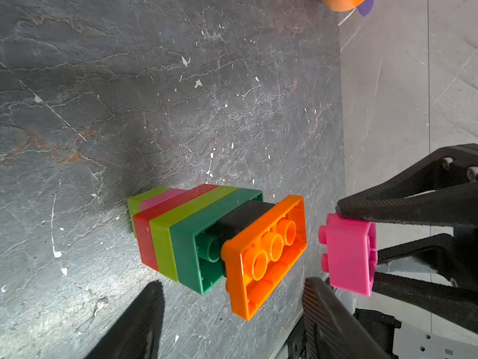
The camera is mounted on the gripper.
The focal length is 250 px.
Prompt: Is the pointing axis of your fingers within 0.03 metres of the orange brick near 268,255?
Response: yes

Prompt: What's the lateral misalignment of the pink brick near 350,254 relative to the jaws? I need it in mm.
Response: right: 57 millimetres

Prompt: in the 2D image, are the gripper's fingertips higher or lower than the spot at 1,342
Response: higher

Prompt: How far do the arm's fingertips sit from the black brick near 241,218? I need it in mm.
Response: 39 millimetres

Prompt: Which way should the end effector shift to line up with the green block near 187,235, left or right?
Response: left

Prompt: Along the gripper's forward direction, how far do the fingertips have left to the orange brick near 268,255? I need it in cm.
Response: 2.3 centimetres

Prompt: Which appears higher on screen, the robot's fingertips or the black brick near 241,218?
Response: the black brick near 241,218

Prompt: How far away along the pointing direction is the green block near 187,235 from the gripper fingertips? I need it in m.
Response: 0.028 metres

